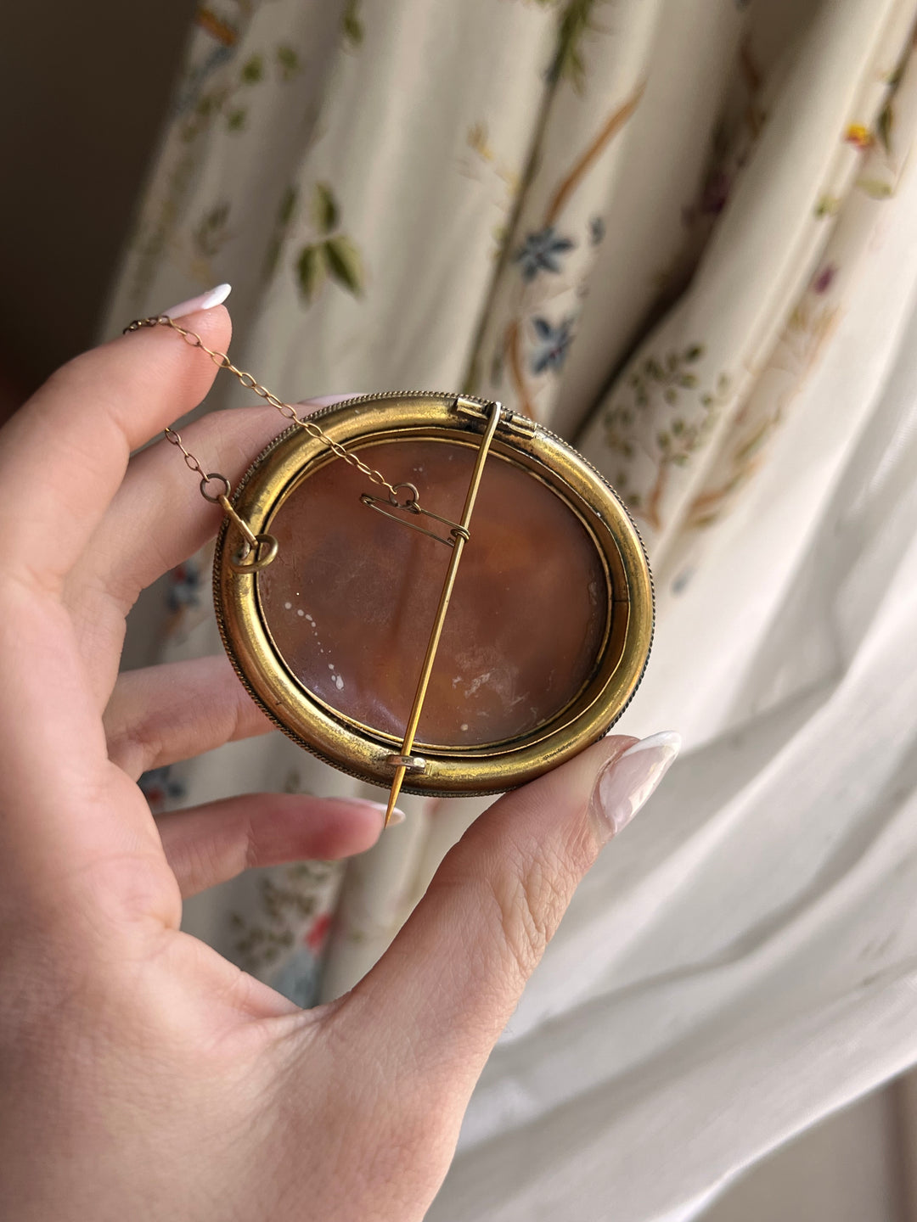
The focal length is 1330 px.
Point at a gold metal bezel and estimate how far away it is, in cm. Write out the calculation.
Pixel: (368, 741)
Endpoints: (222, 528), (644, 667)
Size in pixels = sqrt((644 - 222)^2 + (667 - 528)^2) = 444 px
Real size: about 6.0 cm
Distance from the camera = focal length * real size / size in pixels = 1330 * 6.0 / 444 = 18.0 cm
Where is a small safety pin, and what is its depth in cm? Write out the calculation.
Pixel: (414, 510)
Endpoints: (363, 493), (467, 539)
Size in pixels = sqrt((467 - 363)^2 + (539 - 493)^2) = 114 px
Real size: about 1.5 cm
Distance from the camera = focal length * real size / size in pixels = 1330 * 1.5 / 114 = 17.5 cm
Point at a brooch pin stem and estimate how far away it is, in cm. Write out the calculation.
Pixel: (441, 608)
Endpoints: (385, 825), (495, 403)
Size in pixels = sqrt((495 - 385)^2 + (825 - 403)^2) = 436 px
Real size: about 5.8 cm
Distance from the camera = focal length * real size / size in pixels = 1330 * 5.8 / 436 = 17.7 cm
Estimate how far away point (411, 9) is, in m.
0.20
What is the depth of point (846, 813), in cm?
23.4
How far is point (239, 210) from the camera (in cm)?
23.2
